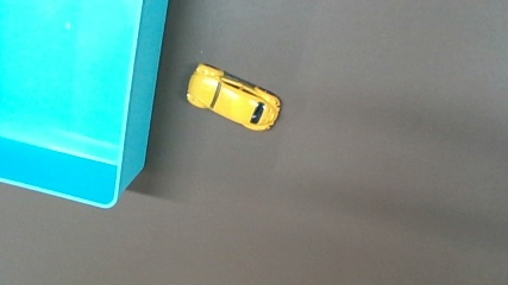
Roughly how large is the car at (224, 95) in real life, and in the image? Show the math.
Actual span ≈ 10.5 cm
Opposite edges: (189, 80), (277, 117)
Span in the image = √((277 − 189)² + (117 − 80)²) = 95 px
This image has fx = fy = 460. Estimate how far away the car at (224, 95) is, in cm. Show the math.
Depth = focal length × actual span ÷ span in the image = 460 × 10.5 ÷ 95 = 50.8 cm
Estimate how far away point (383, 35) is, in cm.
50.6
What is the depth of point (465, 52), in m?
0.507
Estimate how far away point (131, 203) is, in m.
0.586
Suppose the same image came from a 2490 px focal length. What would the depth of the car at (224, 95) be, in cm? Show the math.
Depth = focal length × actual span ÷ span in the image = 2490 × 10.5 ÷ 95 = 275.2 cm
